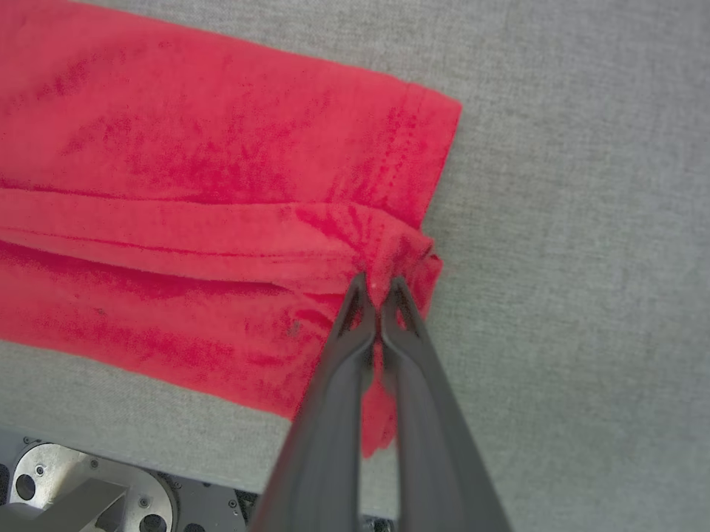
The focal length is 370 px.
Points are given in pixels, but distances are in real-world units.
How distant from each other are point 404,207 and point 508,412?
84 mm

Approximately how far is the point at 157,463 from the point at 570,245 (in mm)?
176

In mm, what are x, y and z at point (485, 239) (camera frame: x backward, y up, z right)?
(-123, 9, 45)

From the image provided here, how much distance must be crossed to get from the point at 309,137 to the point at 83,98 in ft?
0.267

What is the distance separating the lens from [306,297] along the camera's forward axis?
0.401 feet

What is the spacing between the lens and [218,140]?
12.5 cm

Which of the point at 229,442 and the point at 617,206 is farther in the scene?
the point at 229,442

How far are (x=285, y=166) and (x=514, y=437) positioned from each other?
12.7 cm

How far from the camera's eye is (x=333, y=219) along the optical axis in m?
0.115

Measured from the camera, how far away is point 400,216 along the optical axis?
12.0 centimetres

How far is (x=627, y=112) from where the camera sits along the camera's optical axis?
0.117m

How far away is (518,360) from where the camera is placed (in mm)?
127

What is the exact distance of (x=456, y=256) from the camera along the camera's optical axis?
0.409 ft

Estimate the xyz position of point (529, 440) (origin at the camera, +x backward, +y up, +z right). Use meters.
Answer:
(-0.130, -0.064, 0.064)

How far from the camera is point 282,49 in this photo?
0.401 ft

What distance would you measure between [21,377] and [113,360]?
46 millimetres

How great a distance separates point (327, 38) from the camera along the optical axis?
0.121m

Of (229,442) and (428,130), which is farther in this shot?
(229,442)

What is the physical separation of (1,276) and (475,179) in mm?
173

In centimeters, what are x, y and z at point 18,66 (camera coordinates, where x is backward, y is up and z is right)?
(-12.8, 7.1, -12.0)
